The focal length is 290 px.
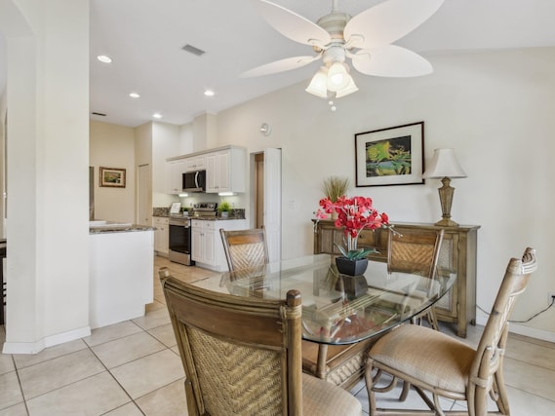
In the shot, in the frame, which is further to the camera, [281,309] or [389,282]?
[389,282]

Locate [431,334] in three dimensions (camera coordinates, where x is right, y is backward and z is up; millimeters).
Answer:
(842, -1650, -695)

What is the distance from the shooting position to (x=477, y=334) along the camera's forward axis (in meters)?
2.74

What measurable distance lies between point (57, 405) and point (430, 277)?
8.23 feet

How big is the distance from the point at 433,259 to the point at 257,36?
9.01 ft

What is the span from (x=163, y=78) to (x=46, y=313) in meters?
3.34

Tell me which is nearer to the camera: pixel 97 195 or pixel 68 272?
pixel 68 272

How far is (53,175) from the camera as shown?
7.58 ft

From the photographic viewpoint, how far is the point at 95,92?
4740 millimetres

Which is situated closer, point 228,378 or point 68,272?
point 228,378

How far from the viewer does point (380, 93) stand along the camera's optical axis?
3.56 metres

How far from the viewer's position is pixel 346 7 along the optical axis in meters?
2.52

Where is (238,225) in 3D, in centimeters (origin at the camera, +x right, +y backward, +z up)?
(-70, -516, -31)

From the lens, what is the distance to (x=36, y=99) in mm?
2206

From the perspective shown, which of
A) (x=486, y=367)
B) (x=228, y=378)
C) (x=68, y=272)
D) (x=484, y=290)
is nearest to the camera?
(x=228, y=378)

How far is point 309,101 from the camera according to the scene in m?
4.29

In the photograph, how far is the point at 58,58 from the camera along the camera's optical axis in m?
2.32

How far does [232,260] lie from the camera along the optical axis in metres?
2.34

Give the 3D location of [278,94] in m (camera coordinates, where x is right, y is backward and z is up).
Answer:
(0.01, -4.68, 1.82)

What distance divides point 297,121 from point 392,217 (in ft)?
6.60

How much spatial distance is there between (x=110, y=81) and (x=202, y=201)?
270 centimetres

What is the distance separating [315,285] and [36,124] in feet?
7.97

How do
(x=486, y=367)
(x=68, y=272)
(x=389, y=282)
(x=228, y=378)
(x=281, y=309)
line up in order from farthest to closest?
(x=68, y=272)
(x=389, y=282)
(x=486, y=367)
(x=228, y=378)
(x=281, y=309)
